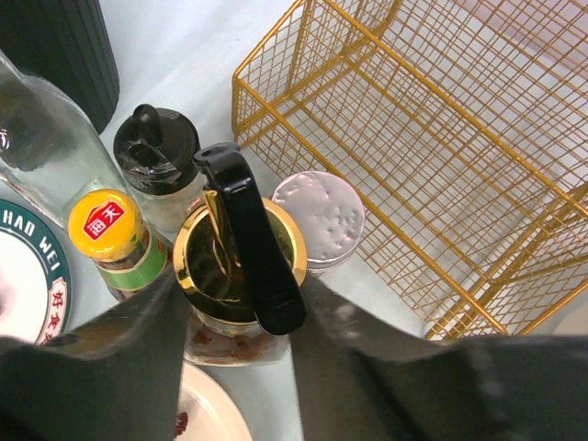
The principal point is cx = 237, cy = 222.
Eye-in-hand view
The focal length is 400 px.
Compute the position of the bottle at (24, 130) relative to the camera in cm. Axis convention: x right, y down, z forward.
Answer: -10.0, -4.3, 18.5
Please state where the gold pourer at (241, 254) is relative to the camera as three numbers (x, y, z) in cm, using axes x right, y down, z forward.
Answer: 0.1, 0.8, 9.5
